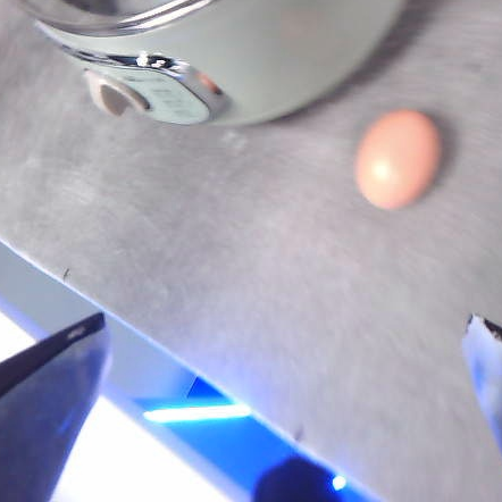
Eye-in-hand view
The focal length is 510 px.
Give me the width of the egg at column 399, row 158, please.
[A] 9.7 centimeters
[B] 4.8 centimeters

[B]

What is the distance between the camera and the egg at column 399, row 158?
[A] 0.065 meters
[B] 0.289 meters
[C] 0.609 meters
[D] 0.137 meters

[B]

